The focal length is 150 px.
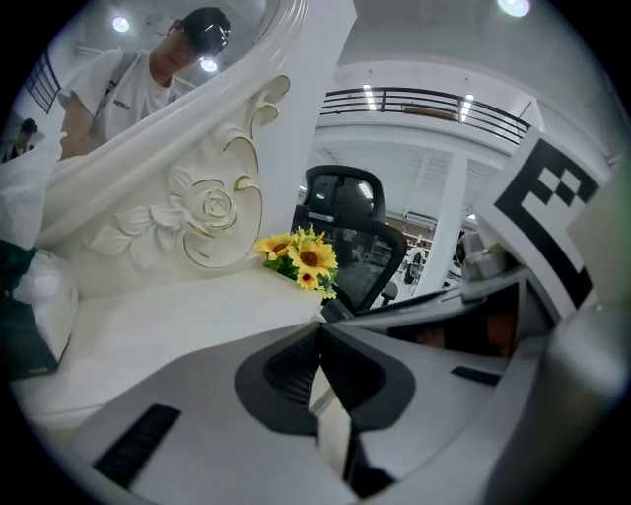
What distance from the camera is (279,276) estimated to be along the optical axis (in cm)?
25.7

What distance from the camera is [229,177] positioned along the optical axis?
0.163 m

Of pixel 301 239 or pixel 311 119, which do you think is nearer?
pixel 301 239

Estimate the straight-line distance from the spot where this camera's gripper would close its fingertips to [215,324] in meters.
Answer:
0.105

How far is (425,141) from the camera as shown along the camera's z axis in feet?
4.960

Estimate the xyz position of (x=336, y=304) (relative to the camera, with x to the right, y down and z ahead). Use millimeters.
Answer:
(17, 51, 141)

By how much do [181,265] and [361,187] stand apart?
1.505 feet

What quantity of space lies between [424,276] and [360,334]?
84.81 inches

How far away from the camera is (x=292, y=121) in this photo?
0.806 ft

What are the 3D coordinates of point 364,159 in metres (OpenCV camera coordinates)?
(0.929, -1.914, 2.694)

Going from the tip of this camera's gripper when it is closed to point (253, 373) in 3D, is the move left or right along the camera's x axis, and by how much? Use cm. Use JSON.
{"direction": "left", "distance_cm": 3.4}

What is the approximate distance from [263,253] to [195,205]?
140mm

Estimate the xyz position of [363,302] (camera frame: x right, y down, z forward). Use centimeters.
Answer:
(16.4, 18.4, 52.2)

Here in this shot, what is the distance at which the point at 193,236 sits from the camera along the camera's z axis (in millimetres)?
142

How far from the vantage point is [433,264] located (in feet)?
5.433

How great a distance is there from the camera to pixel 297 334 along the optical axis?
0.083 m

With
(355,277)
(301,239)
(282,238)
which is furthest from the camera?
(355,277)

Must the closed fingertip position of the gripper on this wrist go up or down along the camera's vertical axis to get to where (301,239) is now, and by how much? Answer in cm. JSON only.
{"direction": "up", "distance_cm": 7.6}

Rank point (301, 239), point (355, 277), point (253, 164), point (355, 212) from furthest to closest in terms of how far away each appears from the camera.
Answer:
point (355, 277)
point (355, 212)
point (301, 239)
point (253, 164)

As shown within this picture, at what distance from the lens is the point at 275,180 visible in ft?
0.897

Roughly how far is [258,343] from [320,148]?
125.23 inches

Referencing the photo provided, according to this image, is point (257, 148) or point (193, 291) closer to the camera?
point (193, 291)

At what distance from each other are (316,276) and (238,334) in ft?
0.478

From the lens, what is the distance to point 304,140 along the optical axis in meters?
0.309

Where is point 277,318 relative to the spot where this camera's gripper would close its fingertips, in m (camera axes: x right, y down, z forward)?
(-0.054, 0.019, 0.043)

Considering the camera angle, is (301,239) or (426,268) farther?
(426,268)

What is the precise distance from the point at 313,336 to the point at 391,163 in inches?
131.47
